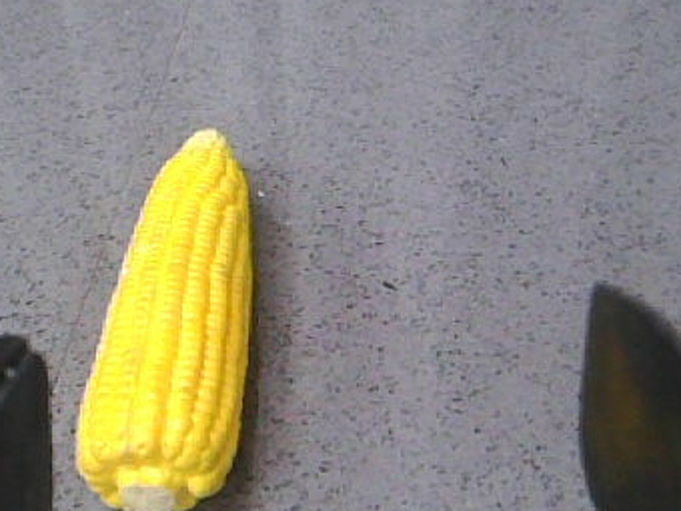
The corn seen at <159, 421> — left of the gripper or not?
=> yes
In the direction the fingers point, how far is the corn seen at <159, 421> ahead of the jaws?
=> 151 millimetres
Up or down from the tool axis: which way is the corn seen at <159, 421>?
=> down
